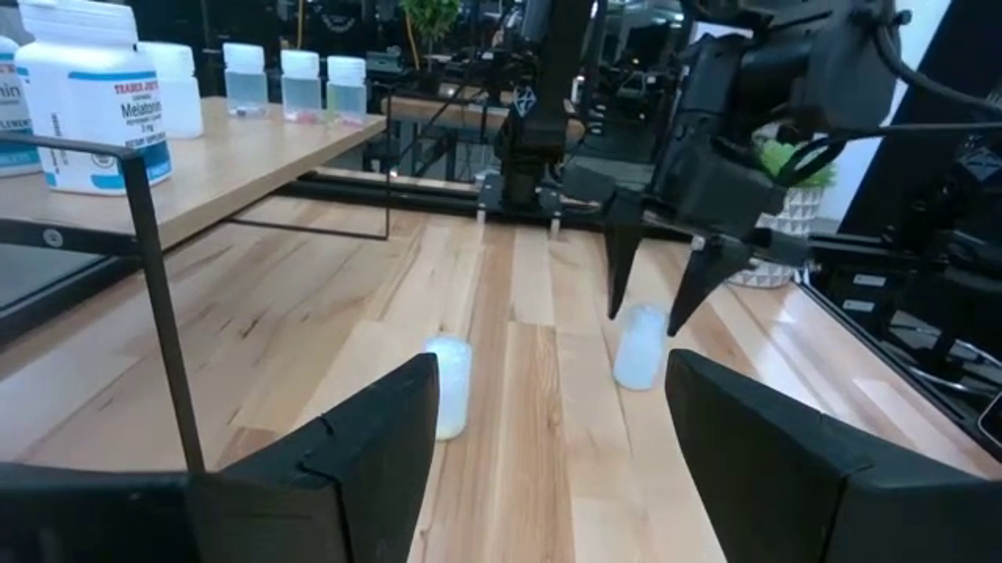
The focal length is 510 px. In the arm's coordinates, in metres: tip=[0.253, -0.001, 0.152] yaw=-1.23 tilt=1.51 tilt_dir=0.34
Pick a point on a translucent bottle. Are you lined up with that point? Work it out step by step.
Translucent bottle: at (301, 61)
Spot straight below the gripper: below the image
Gap right in the image ≈ -0.193 m
Gap up in the image ≈ 0.373 m
Image right, in the arm's axes = (cos(yaw), sin(yaw)) = (cos(-1.23), sin(-1.23)) = (0.334, -0.942)
Image up, in the arm's axes = (-sin(yaw), cos(yaw)) = (0.942, 0.334)
Move = gap right * image right + gap up * image up = -0.193 * (0.334, -0.942) + 0.373 * (0.942, 0.334) = (0.287, 0.306) m
New position = tip + move = (0.253, -0.001) + (0.287, 0.306) = (0.540, 0.305) m
Distance to move = sqrt(0.287^2 + 0.306^2) = 0.420 m
Lined up (within 0.02 m)? 0.420 >= 0.02, so no
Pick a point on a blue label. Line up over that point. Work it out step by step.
Blue label: at (105, 179)
Spot straight below the gripper: below the image
Gap right in the image ≈ -0.199 m
Gap up in the image ≈ 0.141 m
Image right, in the arm's axes = (cos(yaw), sin(yaw)) = (cos(-1.23), sin(-1.23)) = (0.334, -0.942)
Image up, in the arm's axes = (-sin(yaw), cos(yaw)) = (0.942, 0.334)
Move = gap right * image right + gap up * image up = -0.199 * (0.334, -0.942) + 0.141 * (0.942, 0.334) = (0.066, 0.235) m
New position = tip + move = (0.253, -0.001) + (0.066, 0.235) = (0.319, 0.234) m
Distance to move = sqrt(0.066^2 + 0.235^2) = 0.244 m
Already lined up (within 0.02 m)? 0.244 >= 0.02, so no
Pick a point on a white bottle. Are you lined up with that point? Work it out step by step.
White bottle: at (88, 78)
Spot straight below the gripper: below the image
Gap right in the image ≈ -0.201 m
Gap up in the image ≈ 0.145 m
Image right, in the arm's axes = (cos(yaw), sin(yaw)) = (cos(-1.23), sin(-1.23)) = (0.334, -0.942)
Image up, in the arm's axes = (-sin(yaw), cos(yaw)) = (0.942, 0.334)
Move = gap right * image right + gap up * image up = -0.201 * (0.334, -0.942) + 0.145 * (0.942, 0.334) = (0.069, 0.238) m
New position = tip + move = (0.253, -0.001) + (0.069, 0.238) = (0.322, 0.237) m
Distance to move = sqrt(0.069^2 + 0.238^2) = 0.248 m
Lined up (within 0.02 m)? 0.248 >= 0.02, so no
